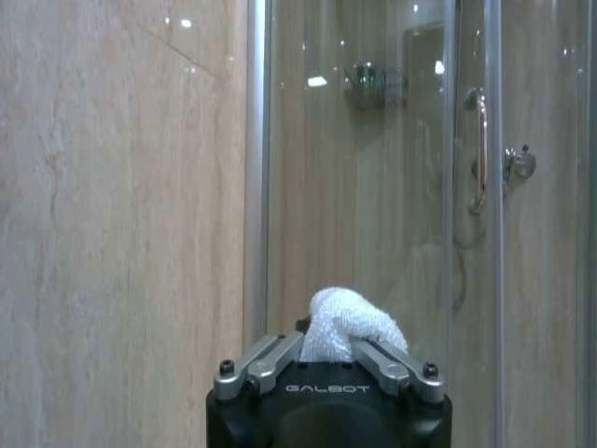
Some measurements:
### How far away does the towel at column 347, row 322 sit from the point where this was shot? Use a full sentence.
The towel at column 347, row 322 appears at a camera distance of 15.1 cm.

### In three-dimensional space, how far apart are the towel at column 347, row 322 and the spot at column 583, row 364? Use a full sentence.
The distance from the towel at column 347, row 322 to the spot at column 583, row 364 is 135.7 cm.

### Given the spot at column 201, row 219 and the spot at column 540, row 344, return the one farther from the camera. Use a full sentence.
As for the spot at column 201, row 219 and the spot at column 540, row 344, the farther away is the spot at column 540, row 344.

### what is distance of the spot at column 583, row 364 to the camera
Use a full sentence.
The z-distance from the camera to the spot at column 583, row 364 is 105.6 cm.

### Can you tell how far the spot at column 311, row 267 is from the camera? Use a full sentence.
In this image, the depth of the spot at column 311, row 267 is roughly 60.9 cm.

